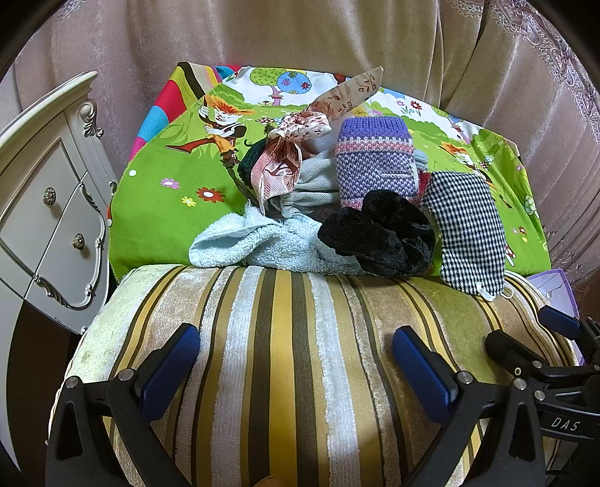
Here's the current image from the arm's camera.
Please identify which of point column 491, row 213 and point column 192, row 125 is nearest the camera.
point column 491, row 213
Please identify which of point column 406, row 158 and point column 230, row 359 is nearest the camera.
point column 230, row 359
Tell me how far it is between point column 357, row 317 and point column 406, row 158. Answer in cm. Leave out the unit.
15.0
I want to know how far point column 256, row 287 is from the camera. Answer in cm. Leave out the unit.
14.0
How far away from the viewer does point column 357, row 317 sit, in cm? Leave out the unit.
12.2
